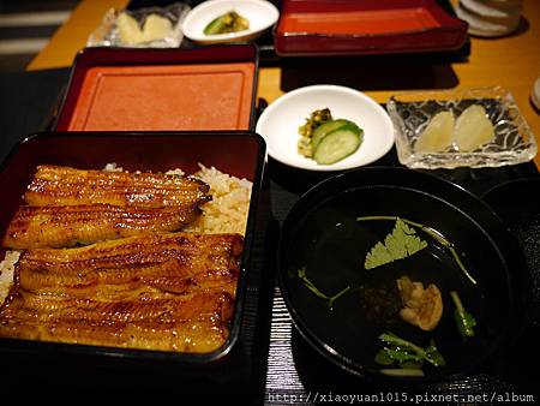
1. Which one is less deep in the scene, the small white bowl @ <340, 108> or the grilled eel fillet @ <113, 189>?
the grilled eel fillet
2. the depth at the pickled cucumber slice @ <339, 144>? Roughly is fine.
roughly 0.38 m
3. Could you check which is nearer to the camera, the soup bowl @ <370, 270> or pixel <181, 165>?
the soup bowl @ <370, 270>
4. Depth to the red lacquer tray @ <161, 89>, please. Roughly is fine.
roughly 0.43 m
5. The grilled eel fillet @ <113, 189> to the red lacquer tray @ <161, 89>, how far? Roughly is fine.
roughly 0.13 m
6. am i right that pixel <313, 316> is further from camera than the glass dish @ <457, 101>
Return a boolean.
false
7. Are the camera and pixel <340, 244> separated by more than 0.5 m? Return a boolean.
false
